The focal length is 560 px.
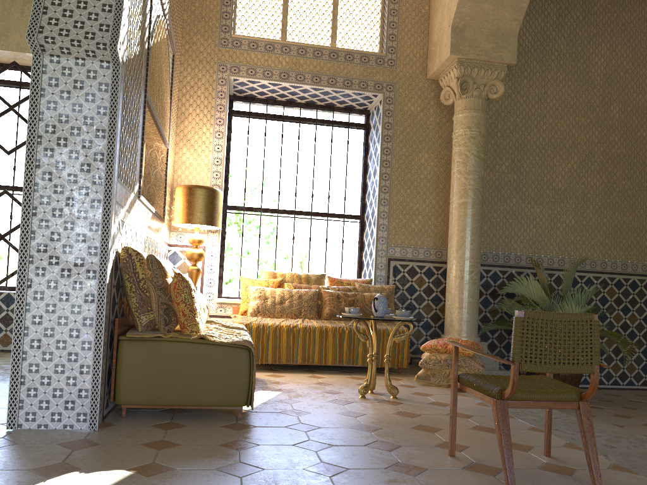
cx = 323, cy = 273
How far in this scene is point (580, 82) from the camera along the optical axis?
36.2 ft

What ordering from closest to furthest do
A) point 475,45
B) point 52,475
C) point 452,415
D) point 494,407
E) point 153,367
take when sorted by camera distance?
point 52,475 < point 494,407 < point 452,415 < point 153,367 < point 475,45

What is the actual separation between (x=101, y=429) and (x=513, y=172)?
882 centimetres

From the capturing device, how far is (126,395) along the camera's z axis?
5.06m

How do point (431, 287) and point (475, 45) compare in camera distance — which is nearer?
point (475, 45)

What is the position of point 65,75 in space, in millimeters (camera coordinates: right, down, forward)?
(-2157, -1658, 4676)

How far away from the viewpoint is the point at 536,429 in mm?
5589

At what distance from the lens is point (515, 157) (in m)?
10.8

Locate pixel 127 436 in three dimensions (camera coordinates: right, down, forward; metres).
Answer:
(-1.59, 1.32, 4.54)

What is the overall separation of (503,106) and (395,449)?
27.1ft

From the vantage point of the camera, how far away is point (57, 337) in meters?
4.62

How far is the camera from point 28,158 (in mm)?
4590

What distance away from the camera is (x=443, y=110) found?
10.5 meters

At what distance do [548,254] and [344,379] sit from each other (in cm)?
524

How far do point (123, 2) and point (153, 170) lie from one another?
375cm

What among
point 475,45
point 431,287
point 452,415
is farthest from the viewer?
point 431,287

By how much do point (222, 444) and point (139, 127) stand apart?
3527 millimetres

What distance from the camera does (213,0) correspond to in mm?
9861

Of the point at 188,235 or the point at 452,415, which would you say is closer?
the point at 452,415

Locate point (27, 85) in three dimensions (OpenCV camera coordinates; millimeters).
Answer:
(-5225, -3323, 9875)

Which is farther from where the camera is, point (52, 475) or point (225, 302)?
point (225, 302)

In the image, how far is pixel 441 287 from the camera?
10460 millimetres

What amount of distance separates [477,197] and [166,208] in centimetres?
521
